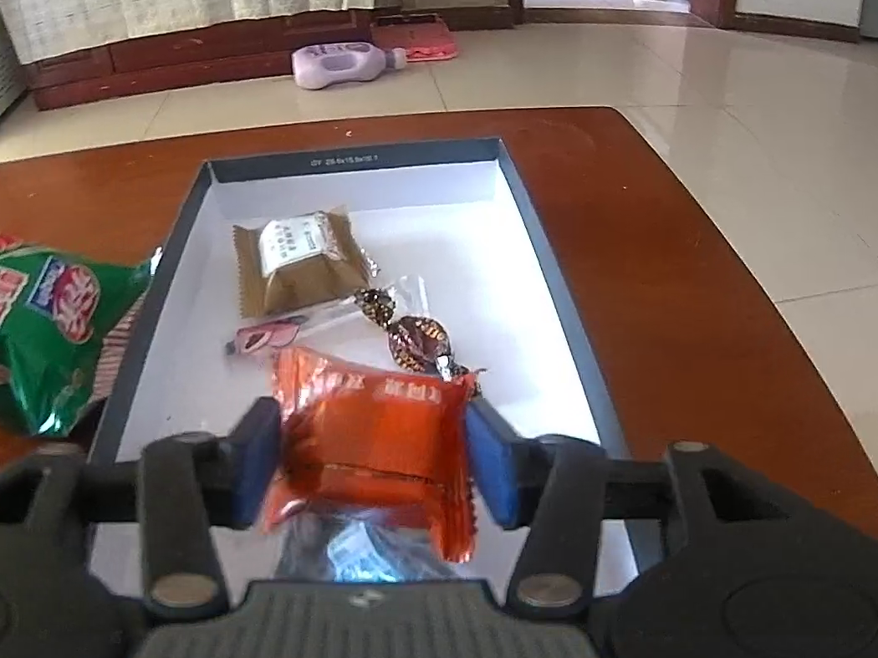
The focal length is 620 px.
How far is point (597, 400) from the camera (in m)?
0.189
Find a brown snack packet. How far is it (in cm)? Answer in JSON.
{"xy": [305, 261], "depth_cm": 27.4}
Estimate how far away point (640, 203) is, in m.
0.348
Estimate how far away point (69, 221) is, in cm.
38.0
